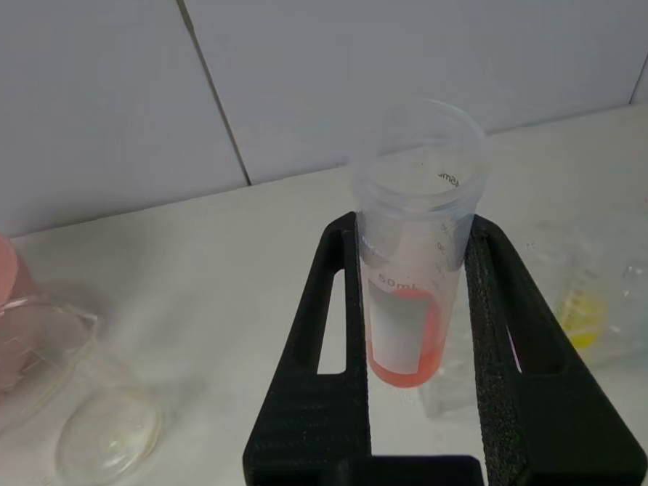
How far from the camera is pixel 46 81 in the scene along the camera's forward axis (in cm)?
36.7

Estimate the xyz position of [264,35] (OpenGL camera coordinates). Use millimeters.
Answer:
(-44, 158, -363)

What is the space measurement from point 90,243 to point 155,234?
60 mm

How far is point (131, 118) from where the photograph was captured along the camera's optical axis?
39.9 centimetres

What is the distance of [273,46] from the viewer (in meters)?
0.370

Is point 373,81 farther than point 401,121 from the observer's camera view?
Yes

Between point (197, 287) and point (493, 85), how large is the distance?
0.317 metres

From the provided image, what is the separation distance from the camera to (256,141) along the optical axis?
43.3 centimetres

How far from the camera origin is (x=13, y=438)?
13.38 inches

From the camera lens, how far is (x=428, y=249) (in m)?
0.108

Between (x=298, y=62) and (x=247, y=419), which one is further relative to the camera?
(x=298, y=62)

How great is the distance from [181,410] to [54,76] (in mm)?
260

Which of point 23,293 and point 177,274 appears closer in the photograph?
point 23,293

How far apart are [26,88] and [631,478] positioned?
0.431 m

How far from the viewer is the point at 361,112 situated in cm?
42.5

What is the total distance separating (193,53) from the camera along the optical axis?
36.7cm

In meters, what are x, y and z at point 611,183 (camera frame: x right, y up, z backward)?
(0.256, 0.053, -0.392)

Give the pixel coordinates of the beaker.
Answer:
(6, 373)
